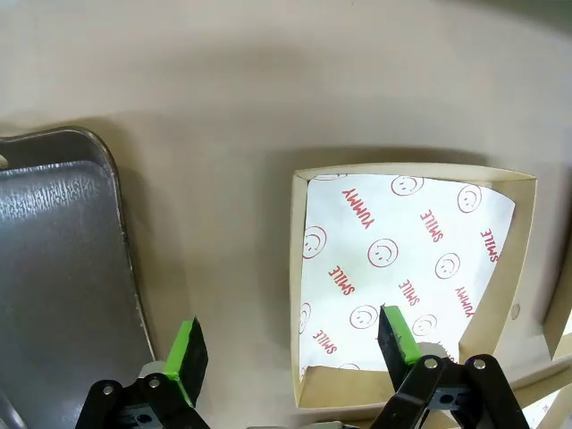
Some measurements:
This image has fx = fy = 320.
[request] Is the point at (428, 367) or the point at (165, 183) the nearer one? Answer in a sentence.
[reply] The nearer to the camera, of the point at (428, 367) and the point at (165, 183), is the point at (428, 367).
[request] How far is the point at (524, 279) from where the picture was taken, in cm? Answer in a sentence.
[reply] In this image, the depth of the point at (524, 279) is roughly 18.2 centimetres.
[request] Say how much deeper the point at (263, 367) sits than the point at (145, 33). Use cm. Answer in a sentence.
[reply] Relative to the camera, the point at (263, 367) is deeper than the point at (145, 33) by 5.9 centimetres.
